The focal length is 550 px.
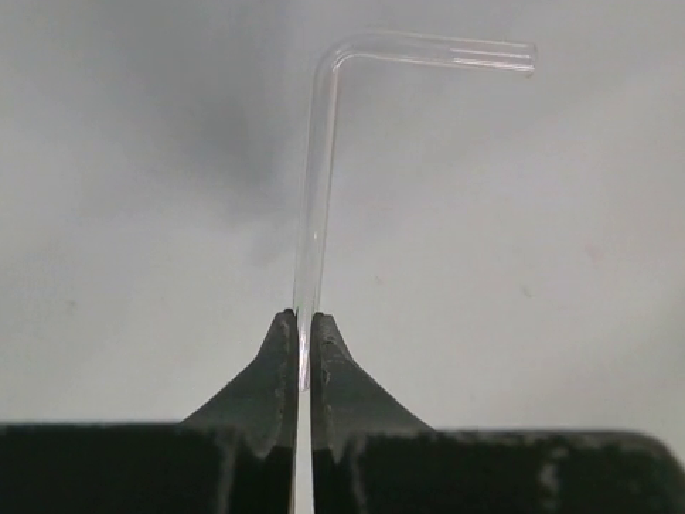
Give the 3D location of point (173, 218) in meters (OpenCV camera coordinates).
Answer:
(-0.050, -0.011, 0.161)

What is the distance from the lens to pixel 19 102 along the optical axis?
0.440 feet

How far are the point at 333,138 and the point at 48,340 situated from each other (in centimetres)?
11.3

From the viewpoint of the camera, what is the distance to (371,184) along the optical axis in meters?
0.17

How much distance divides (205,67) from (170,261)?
0.06 m

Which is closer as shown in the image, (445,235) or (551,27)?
(551,27)

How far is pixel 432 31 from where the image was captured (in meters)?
0.15

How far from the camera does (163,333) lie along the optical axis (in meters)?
0.18

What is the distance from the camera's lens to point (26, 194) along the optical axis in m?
0.15

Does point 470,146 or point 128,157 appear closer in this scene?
point 128,157

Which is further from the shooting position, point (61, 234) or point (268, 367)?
point (61, 234)

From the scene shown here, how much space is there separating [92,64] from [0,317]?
87 mm

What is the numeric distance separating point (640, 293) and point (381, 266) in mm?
113

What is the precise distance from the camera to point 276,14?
0.14 m

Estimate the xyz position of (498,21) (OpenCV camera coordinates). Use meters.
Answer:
(0.042, -0.064, 0.151)

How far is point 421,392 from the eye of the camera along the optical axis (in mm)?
230

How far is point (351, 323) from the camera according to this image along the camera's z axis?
20.0cm

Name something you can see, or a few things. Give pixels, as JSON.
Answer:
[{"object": "thin clear glass tube", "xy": [316, 169]}]
